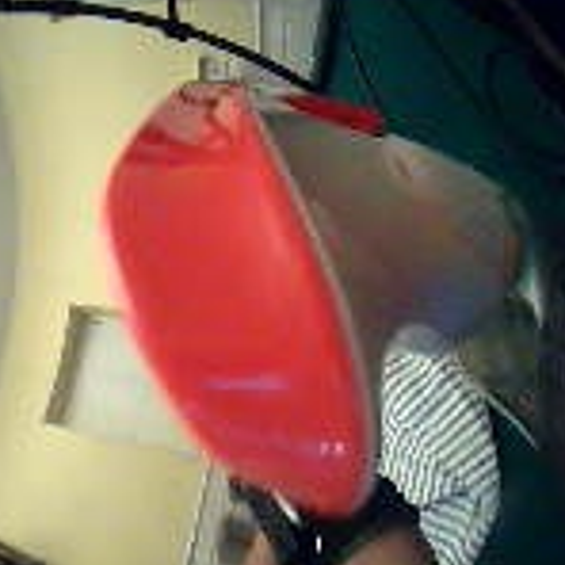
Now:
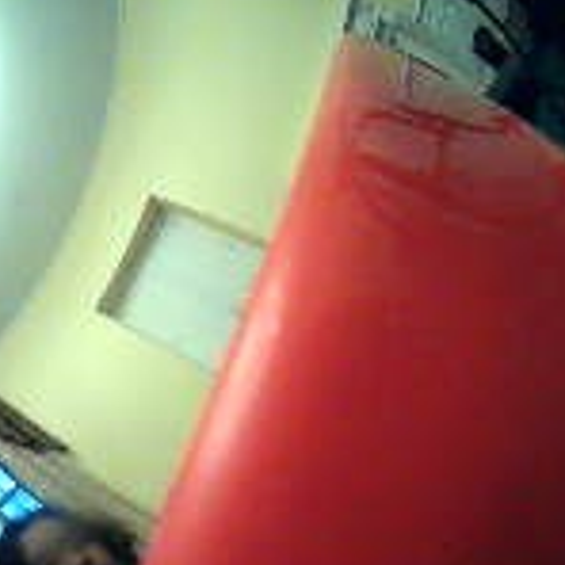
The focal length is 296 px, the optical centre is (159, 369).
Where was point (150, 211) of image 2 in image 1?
[74, 319]
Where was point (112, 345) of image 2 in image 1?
[66, 452]
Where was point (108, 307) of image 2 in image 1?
[55, 417]
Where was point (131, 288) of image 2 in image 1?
[73, 394]
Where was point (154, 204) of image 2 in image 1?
[75, 311]
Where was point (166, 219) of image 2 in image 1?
[89, 323]
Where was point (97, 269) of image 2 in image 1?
[37, 383]
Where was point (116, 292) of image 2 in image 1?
[59, 401]
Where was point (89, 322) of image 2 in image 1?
[39, 435]
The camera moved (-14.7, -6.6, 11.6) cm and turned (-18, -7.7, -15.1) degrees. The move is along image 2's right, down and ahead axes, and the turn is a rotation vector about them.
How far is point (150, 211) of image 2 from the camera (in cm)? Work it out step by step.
Same point in image 1: (74, 319)
Lens distortion: too large to triangulate
Estimated depth: about 316.8 cm
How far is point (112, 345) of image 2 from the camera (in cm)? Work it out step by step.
Same point in image 1: (66, 452)
Lens distortion: small
Corrected for the turn = (66, 452) rotated by (18, 7.7, 15.1) degrees = (104, 336)
Disparity in y = 336 - 345 = -9 px, too small to triangulate
Estimated depth: about 325.0 cm
